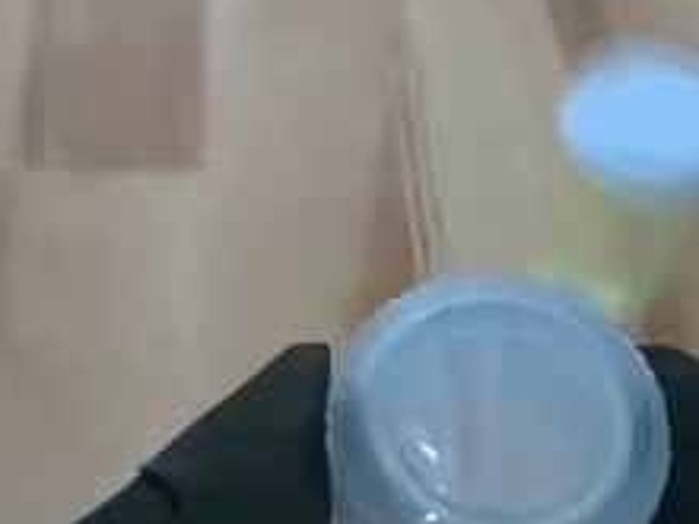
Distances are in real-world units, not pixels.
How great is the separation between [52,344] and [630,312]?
4.30 inches

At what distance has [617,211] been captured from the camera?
16.0 cm

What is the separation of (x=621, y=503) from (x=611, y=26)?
0.639 ft

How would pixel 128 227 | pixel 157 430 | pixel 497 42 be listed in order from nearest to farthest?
pixel 157 430, pixel 128 227, pixel 497 42

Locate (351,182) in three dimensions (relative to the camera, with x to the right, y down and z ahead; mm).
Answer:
(1, -18, 226)

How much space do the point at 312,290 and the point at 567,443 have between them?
11.7cm

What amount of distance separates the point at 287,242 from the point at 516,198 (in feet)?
0.168

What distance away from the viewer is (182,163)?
0.227 meters

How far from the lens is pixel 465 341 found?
0.328ft

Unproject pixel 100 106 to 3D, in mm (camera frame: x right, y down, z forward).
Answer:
(-56, -36, 236)

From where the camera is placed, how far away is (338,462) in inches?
3.79

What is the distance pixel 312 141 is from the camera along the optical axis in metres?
0.233

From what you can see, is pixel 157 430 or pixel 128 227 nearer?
pixel 157 430

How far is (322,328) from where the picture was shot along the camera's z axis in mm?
202

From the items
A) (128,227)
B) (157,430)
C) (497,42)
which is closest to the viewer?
(157,430)

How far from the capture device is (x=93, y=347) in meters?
0.198

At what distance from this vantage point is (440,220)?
0.720ft

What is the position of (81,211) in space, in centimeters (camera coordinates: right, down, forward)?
(-5.6, -1.1, 21.8)

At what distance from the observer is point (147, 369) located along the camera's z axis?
195mm
